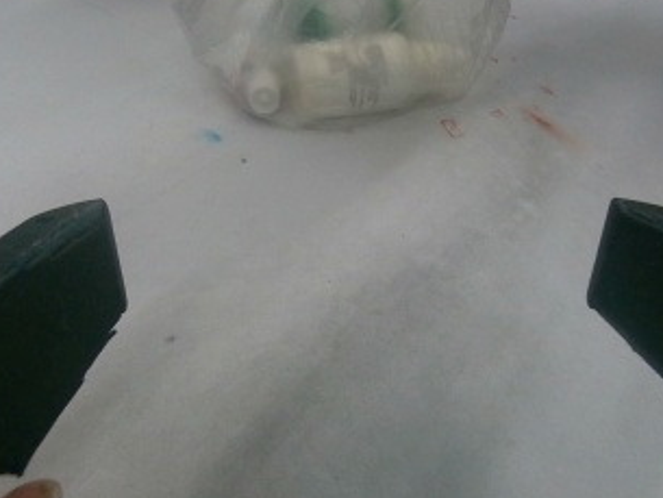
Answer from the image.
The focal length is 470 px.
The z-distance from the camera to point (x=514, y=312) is 15cm.
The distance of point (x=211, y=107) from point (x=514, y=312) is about 15cm.
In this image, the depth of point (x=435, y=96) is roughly 22cm.
